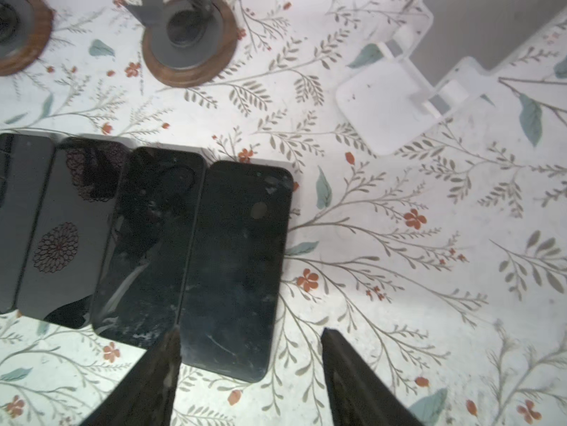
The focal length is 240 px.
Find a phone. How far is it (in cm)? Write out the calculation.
Position in the image: (226, 320)
Endpoints: (188, 264), (280, 276)
Size in pixels = √((280 - 188)² + (276 - 264)²) = 93 px
Physical size ≈ 7.0 cm
Depth = focal length · physical size / size in pixels = 240 · 7.0 / 93 = 18.1 cm
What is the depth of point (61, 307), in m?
0.192
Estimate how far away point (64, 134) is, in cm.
23.0
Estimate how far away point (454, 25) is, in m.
0.139
